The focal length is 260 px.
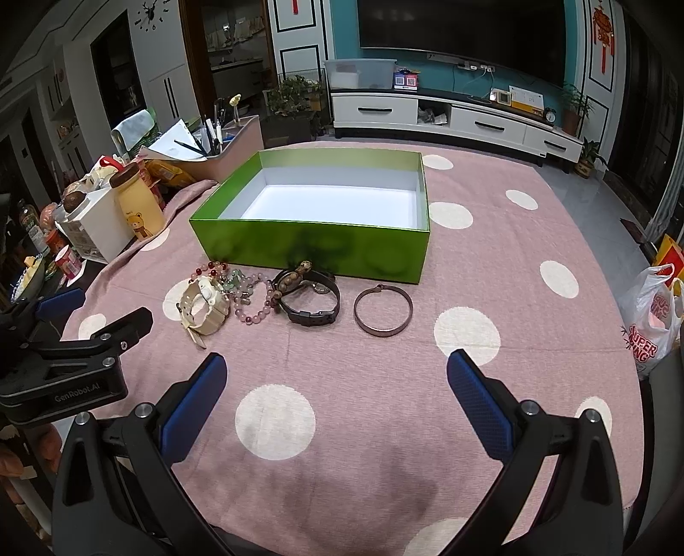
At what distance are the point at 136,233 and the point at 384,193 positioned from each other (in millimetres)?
456

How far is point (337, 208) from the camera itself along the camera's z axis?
1.277ft

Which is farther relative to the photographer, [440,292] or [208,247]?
[208,247]

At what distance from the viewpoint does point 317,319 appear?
0.249 m

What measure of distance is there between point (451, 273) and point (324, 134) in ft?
6.390

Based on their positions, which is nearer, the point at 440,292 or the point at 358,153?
the point at 440,292

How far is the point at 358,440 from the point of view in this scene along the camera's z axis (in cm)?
18.2

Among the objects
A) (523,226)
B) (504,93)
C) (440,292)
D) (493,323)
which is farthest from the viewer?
(504,93)

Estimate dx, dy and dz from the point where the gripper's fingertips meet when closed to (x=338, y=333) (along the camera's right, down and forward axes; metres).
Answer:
(-0.001, 0.017, 0.123)

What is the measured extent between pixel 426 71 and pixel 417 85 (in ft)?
0.861

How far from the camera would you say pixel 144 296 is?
30.2 cm

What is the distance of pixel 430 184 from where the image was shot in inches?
16.86

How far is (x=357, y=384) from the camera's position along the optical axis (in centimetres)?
21.6

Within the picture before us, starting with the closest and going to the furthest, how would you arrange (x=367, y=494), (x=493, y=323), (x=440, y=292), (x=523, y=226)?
(x=367, y=494) < (x=493, y=323) < (x=440, y=292) < (x=523, y=226)

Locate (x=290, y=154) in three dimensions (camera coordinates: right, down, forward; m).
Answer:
(-0.081, -0.207, 0.404)

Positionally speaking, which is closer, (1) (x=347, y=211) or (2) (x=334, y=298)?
(2) (x=334, y=298)

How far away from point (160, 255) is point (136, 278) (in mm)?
57

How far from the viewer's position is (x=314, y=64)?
1.578m

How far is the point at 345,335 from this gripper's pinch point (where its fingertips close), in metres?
0.123

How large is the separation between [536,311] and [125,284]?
58.0 centimetres

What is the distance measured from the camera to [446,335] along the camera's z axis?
23.9 centimetres

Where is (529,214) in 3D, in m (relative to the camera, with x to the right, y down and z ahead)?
(0.337, -0.111, 0.364)

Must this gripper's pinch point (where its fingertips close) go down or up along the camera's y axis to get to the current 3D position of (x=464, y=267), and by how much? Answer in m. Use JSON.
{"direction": "up", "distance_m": 0.049}

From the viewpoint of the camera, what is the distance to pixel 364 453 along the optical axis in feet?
0.572

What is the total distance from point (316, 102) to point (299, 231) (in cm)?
189.6

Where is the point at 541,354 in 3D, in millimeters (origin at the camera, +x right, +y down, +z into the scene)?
(214, 81, 207)

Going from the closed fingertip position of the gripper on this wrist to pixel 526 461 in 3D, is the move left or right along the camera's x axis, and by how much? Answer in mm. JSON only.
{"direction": "right", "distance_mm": 47}
